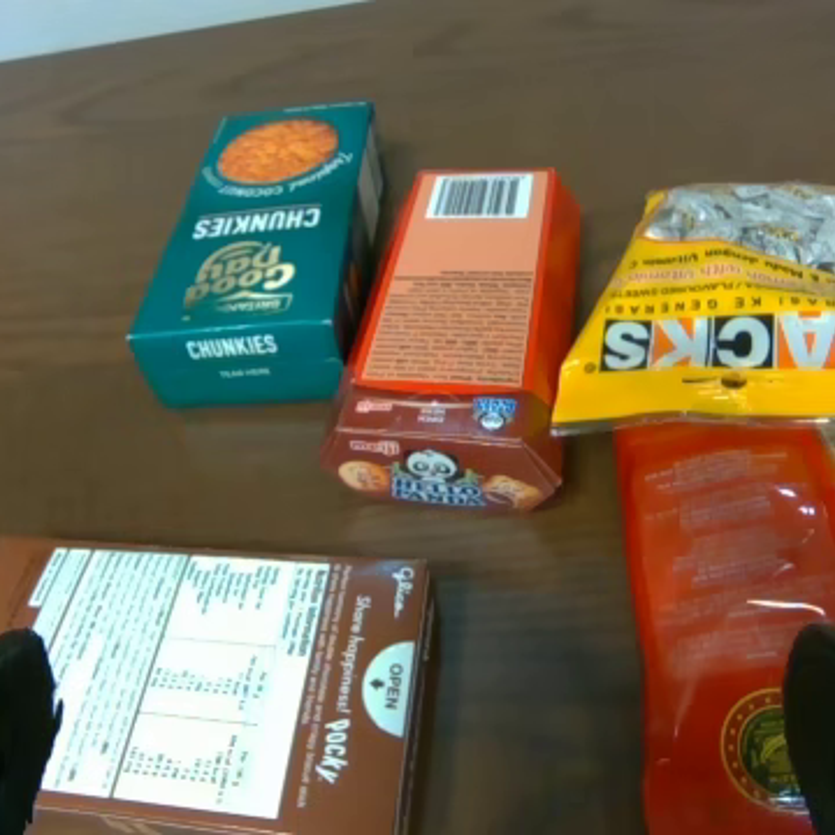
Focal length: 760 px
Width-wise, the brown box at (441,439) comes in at 70 mm.
